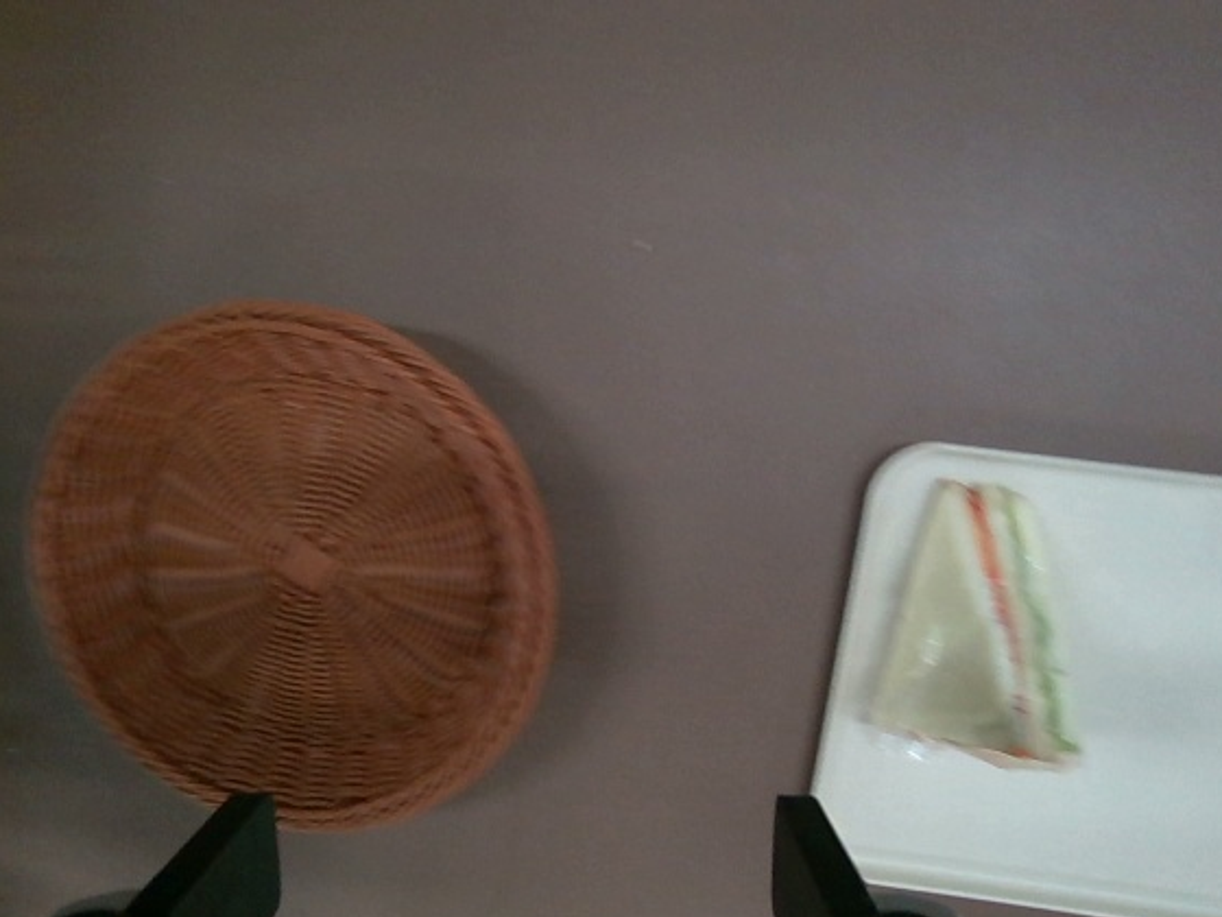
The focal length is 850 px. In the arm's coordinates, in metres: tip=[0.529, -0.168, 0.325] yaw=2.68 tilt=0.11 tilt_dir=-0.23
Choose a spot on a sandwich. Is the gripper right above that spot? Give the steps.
Sandwich: pixel (980, 634)
Going straight down, the gripper lands at: (630, 518)
Error right in the image ≈ 0.195 m
Error up in the image ≈ -0.065 m
Image right, in the arm's axes = (cos(yaw), sin(yaw)) = (cos(2.68), sin(2.68)) = (-0.895, 0.445)
Image up, in the arm's axes = (-sin(yaw), cos(yaw)) = (-0.445, -0.895)
Move = error right * image right + error up * image up = 0.195 * (-0.895, 0.445) + (-0.065) * (-0.445, -0.895) = (-0.146, 0.145) m
Goal = tip + move = (0.529, -0.168) + (-0.146, 0.145) = (0.383, -0.023) m
Length of the move = sqrt((-0.146)^2 + 0.145^2) = 0.206 m
Lined up (within 0.02 m)? 0.206 >= 0.02, so no
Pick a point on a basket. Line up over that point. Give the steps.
Basket: pixel (295, 564)
Going straight down, the gripper lands at: (630, 518)
Error right in the image ≈ -0.195 m
Error up in the image ≈ -0.026 m
Image right, in the arm's axes = (cos(yaw), sin(yaw)) = (cos(2.68), sin(2.68)) = (-0.895, 0.445)
Image up, in the arm's axes = (-sin(yaw), cos(yaw)) = (-0.445, -0.895)
Move = error right * image right + error up * image up = -0.195 * (-0.895, 0.445) + (-0.026) * (-0.445, -0.895) = (0.186, -0.064) m
Goal = tip + move = (0.529, -0.168) + (0.186, -0.064) = (0.715, -0.232) m
Length of the move = sqrt(0.186^2 + (-0.064)^2) = 0.197 m
Lined up before the move (within 0.02 m)? 0.197 >= 0.02, so no
